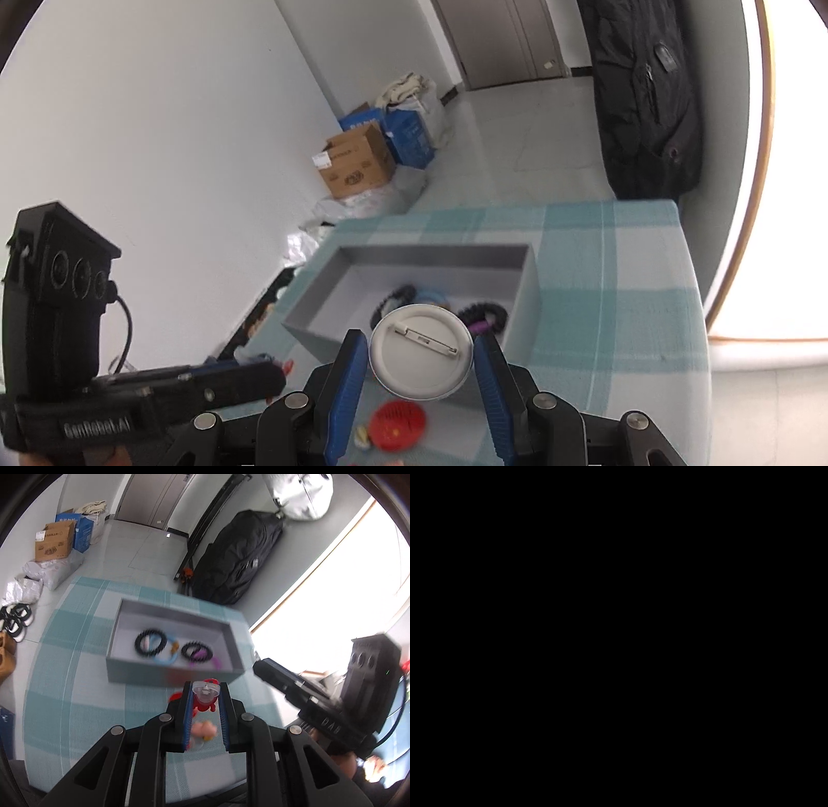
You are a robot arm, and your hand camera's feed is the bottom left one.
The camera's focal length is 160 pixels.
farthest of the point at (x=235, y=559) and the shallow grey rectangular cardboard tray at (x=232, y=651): the point at (x=235, y=559)
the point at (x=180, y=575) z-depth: 110.4 centimeters
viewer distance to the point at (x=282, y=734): 6.6 centimeters
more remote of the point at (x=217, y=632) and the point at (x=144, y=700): the point at (x=217, y=632)
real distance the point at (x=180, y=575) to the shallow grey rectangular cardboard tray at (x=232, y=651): 104.8 centimeters
